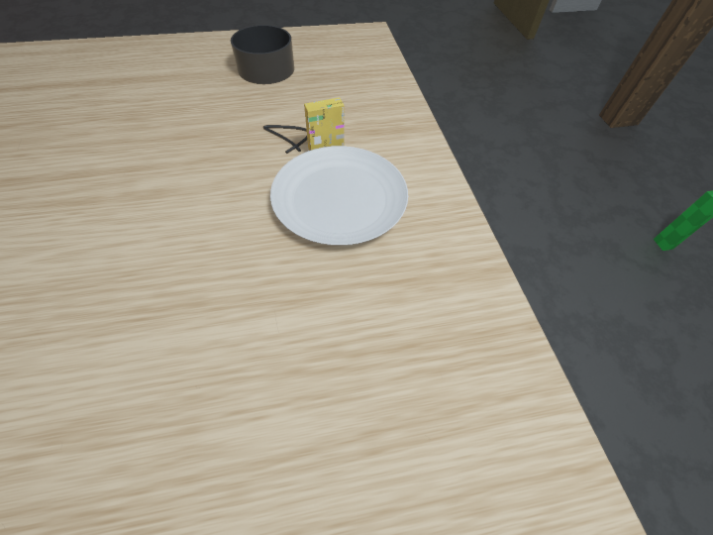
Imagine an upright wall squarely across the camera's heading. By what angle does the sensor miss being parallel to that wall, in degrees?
around 56°

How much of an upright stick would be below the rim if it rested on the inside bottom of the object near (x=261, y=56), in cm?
around 5 centimeters

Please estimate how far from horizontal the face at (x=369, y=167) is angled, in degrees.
around 22°

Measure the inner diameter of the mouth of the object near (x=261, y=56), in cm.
around 10 centimeters

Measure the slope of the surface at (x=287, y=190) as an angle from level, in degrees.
around 23°

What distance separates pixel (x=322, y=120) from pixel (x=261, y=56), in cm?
around 22 centimeters

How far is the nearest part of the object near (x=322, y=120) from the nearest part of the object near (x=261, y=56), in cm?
around 19 centimeters

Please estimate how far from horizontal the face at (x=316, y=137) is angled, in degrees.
around 90°

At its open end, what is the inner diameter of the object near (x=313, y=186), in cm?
around 18 centimeters

